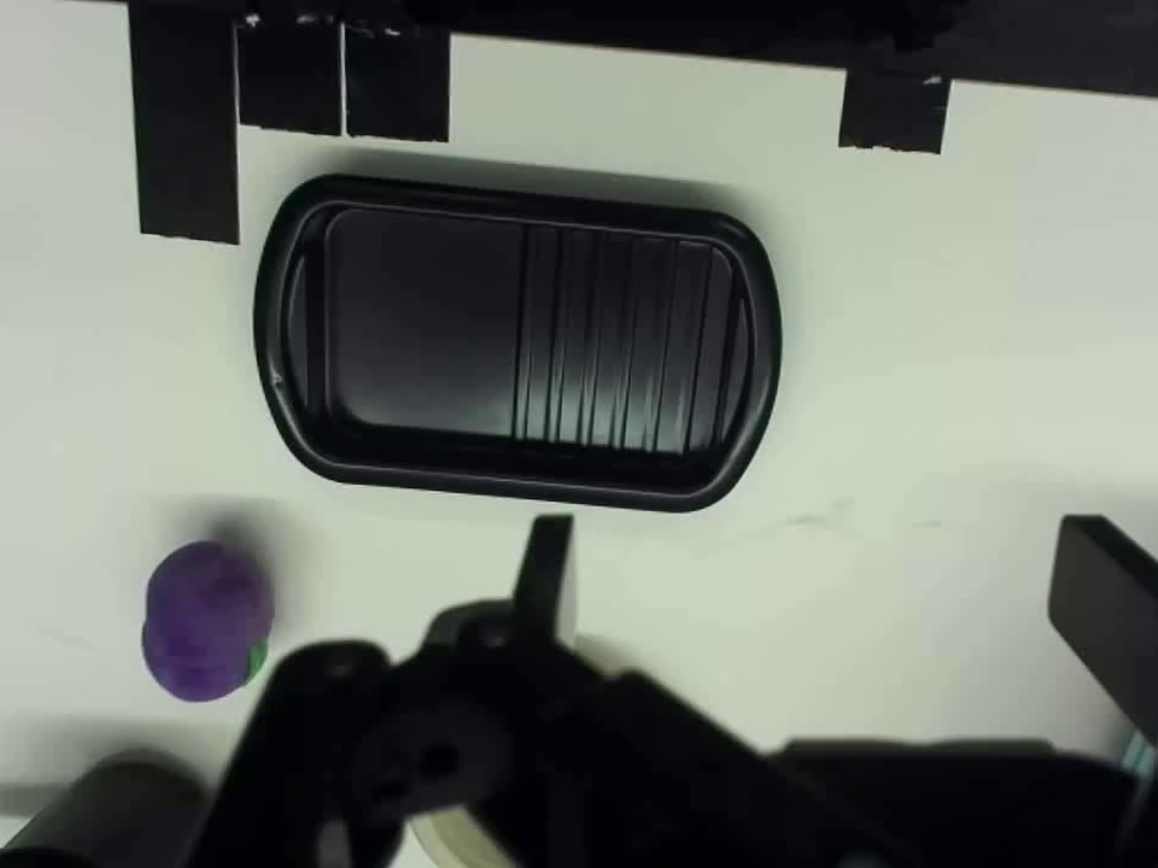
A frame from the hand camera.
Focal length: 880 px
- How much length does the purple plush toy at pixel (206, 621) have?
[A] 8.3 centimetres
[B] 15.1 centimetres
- A
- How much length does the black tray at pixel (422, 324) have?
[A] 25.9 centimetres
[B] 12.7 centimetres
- A
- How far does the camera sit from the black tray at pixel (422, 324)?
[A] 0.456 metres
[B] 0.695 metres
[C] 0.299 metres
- A
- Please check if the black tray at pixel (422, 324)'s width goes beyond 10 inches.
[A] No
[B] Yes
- A
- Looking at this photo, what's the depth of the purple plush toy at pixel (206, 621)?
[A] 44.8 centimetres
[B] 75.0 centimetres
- A
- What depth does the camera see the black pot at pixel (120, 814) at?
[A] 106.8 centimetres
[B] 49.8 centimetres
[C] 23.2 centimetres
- B
